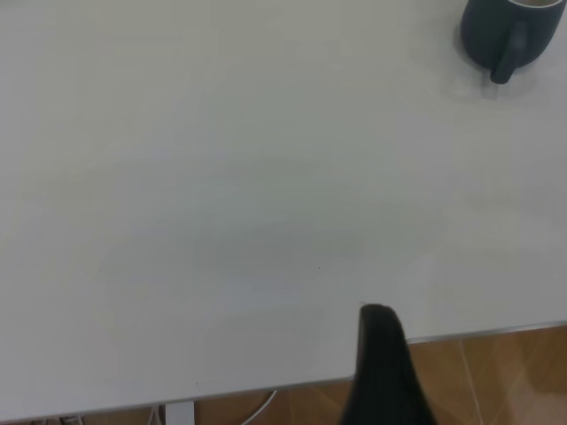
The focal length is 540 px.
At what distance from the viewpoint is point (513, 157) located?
51.2 centimetres

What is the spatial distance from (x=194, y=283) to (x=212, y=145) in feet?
0.451

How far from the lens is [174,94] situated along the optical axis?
54.3cm

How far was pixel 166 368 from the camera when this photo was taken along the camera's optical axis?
1.432 feet

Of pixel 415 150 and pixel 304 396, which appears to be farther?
pixel 304 396

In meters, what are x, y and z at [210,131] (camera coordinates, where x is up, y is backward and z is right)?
(0.085, -0.525, -0.077)

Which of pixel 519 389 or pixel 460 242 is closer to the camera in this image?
pixel 460 242

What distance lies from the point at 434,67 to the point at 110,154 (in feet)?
1.089

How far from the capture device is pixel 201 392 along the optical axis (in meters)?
0.429

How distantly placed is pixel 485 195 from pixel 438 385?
847mm

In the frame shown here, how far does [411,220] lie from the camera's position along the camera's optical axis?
0.485 metres

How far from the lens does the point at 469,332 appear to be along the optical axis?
0.444m

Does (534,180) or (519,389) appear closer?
(534,180)

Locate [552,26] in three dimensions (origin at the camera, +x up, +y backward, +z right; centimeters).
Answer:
(17.1, -48.4, 23.2)

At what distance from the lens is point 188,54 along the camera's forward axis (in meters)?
0.564

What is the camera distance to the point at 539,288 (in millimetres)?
459

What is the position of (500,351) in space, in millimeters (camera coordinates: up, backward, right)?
(-306, -1265, 488)

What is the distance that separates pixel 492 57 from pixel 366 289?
257mm

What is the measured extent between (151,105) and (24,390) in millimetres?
278

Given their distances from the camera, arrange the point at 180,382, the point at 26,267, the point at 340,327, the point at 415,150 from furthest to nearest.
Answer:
the point at 415,150
the point at 26,267
the point at 180,382
the point at 340,327

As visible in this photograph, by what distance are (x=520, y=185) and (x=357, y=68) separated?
0.195 metres

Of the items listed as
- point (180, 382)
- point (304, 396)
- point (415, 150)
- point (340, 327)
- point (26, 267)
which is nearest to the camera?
point (340, 327)

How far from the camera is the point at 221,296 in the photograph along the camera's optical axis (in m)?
0.460
